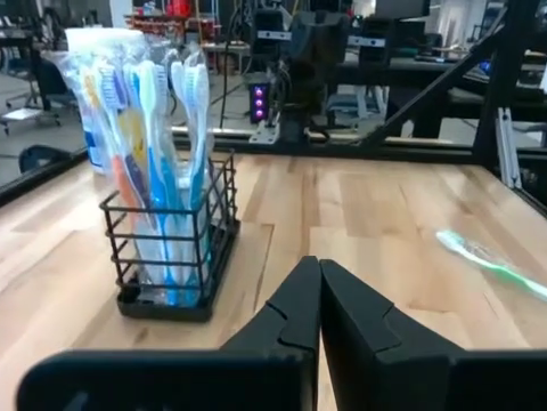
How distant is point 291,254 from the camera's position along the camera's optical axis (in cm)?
40.2

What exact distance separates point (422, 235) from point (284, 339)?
418 mm

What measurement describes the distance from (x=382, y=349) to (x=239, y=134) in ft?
2.425

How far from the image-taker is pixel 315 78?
65.0 cm

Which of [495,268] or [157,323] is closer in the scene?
[157,323]

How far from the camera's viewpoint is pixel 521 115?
99.2cm

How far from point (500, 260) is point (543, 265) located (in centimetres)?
4.4

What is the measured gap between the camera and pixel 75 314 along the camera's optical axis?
0.313 metres

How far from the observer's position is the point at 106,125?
0.262m

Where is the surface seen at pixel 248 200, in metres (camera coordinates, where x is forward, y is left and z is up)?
(0.526, 0.034, 0.007)

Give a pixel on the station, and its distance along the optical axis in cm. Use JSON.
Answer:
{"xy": [170, 233], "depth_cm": 27.7}

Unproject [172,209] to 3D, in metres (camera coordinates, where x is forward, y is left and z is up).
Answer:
(0.263, 0.071, -0.003)

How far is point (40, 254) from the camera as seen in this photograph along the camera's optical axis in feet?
1.292

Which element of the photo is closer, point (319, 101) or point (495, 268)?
point (495, 268)

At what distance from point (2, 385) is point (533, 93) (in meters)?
1.221

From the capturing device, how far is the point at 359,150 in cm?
70.0

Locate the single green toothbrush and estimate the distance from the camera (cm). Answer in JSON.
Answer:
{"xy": [522, 281], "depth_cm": 35.3}

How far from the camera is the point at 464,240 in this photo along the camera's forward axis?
0.429 m

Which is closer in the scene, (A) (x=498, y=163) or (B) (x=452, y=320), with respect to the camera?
(B) (x=452, y=320)
